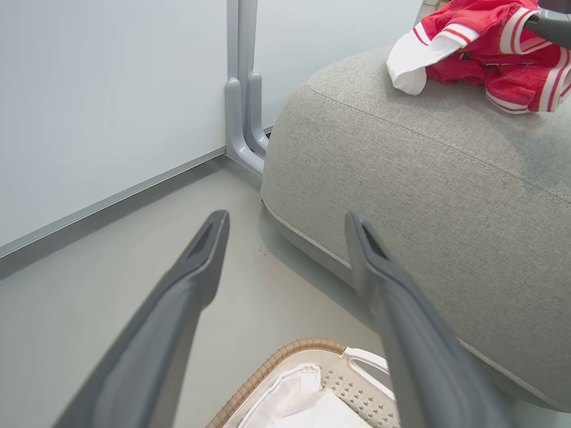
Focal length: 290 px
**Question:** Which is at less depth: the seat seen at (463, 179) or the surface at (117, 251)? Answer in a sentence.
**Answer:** Between the surface at (117, 251) and the seat seen at (463, 179), the nearer to the camera turns out to be the seat seen at (463, 179).

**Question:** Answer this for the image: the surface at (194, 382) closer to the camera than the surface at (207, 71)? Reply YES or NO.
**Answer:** YES

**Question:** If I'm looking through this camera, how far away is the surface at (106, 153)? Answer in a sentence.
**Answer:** The distance between the lens and the surface at (106, 153) is 514 millimeters.

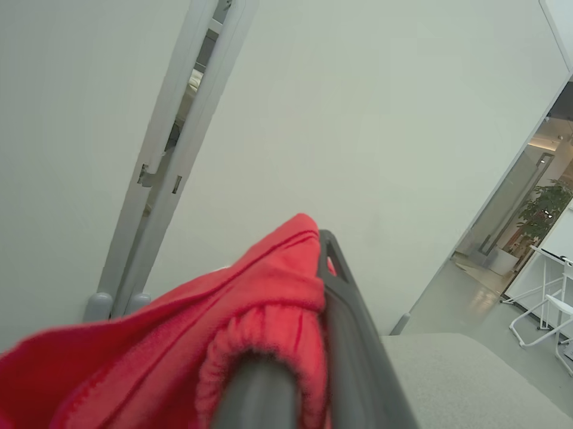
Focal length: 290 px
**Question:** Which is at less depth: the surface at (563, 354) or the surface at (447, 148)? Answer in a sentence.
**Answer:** Between the surface at (447, 148) and the surface at (563, 354), the nearer to the camera turns out to be the surface at (447, 148).

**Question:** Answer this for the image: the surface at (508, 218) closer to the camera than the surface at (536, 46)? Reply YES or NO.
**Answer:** NO

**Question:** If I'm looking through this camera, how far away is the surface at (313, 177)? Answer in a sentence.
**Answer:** The distance between the lens and the surface at (313, 177) is 652 millimeters.

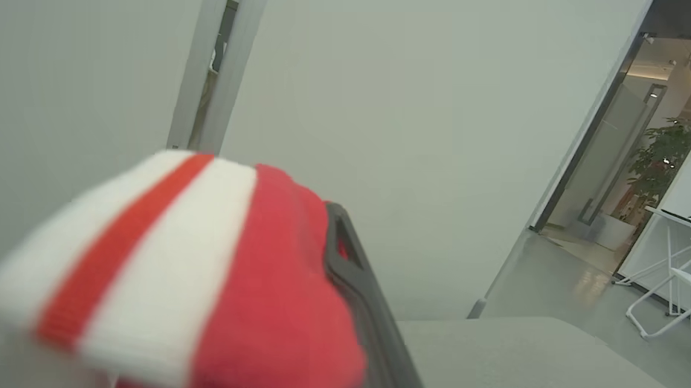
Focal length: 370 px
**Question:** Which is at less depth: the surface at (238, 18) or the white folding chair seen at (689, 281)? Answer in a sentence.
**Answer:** Between the white folding chair seen at (689, 281) and the surface at (238, 18), the nearer to the camera turns out to be the surface at (238, 18).

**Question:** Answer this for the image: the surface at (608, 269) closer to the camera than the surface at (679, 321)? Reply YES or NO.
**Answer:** NO

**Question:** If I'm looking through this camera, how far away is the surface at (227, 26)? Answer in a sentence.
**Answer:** The distance between the lens and the surface at (227, 26) is 549 millimeters.

